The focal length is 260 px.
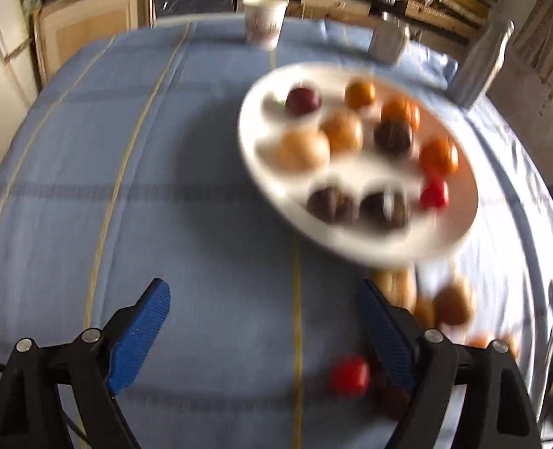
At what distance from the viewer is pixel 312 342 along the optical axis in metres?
0.169

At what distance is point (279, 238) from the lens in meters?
0.203

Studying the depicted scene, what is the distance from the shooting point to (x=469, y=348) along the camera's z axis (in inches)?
2.60

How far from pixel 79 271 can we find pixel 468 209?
1.154 feet

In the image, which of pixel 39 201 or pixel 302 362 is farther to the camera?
pixel 39 201

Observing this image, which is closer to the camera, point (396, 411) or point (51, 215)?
point (396, 411)

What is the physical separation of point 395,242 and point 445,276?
68 mm

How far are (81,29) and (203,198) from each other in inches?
48.87

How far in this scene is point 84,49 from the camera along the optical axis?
327 millimetres

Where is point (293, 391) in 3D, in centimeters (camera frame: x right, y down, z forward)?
(1.3, 11.3, 15.1)

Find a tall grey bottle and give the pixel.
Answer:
[481,67]

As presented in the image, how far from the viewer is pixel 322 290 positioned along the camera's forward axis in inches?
7.39

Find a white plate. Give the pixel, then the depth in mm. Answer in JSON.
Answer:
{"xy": [415, 249], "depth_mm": 192}

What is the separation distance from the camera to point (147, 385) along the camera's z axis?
139mm

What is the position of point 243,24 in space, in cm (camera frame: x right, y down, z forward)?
(-5.8, -38.1, 39.4)

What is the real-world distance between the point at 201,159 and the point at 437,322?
24.4 cm

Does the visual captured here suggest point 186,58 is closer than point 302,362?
No

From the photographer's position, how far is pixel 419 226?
0.216 meters

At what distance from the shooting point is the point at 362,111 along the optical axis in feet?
0.912

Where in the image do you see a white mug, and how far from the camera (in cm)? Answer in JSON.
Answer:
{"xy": [264, 24], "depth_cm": 31.8}
